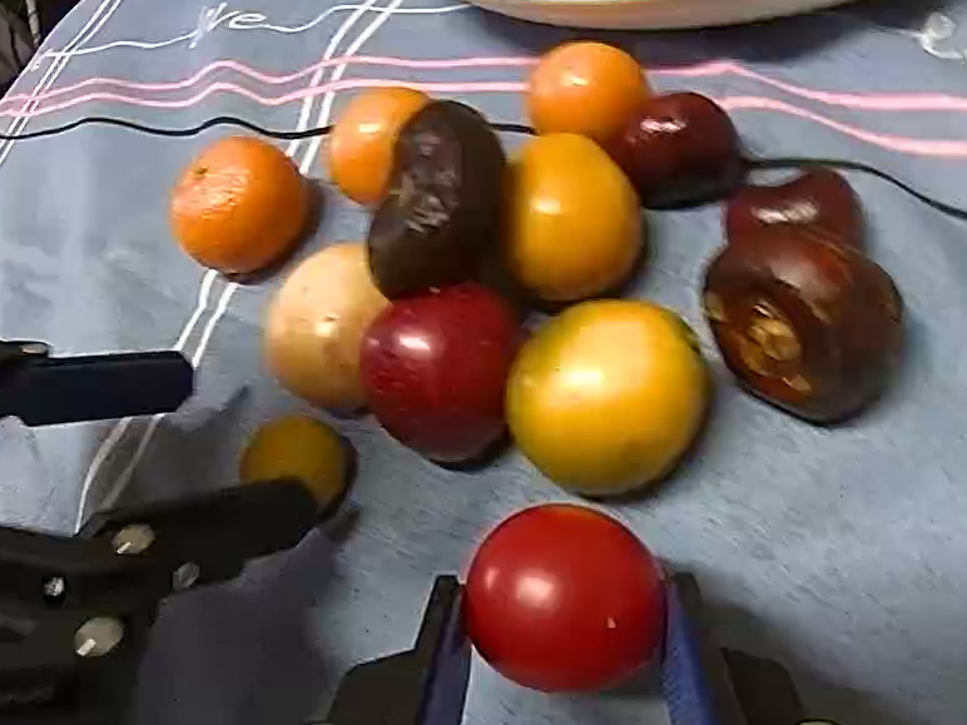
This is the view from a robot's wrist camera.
After releasing the split dark fruit at column 803, row 328, which way in the camera image should the wrist move to get to the small red tomato at column 565, row 597, left or right?
Left.
To move the small red tomato at column 565, row 597 onto the spot of the split dark fruit at column 803, row 328 by the shortest path, which way does it go in the image, right or left?
Right.
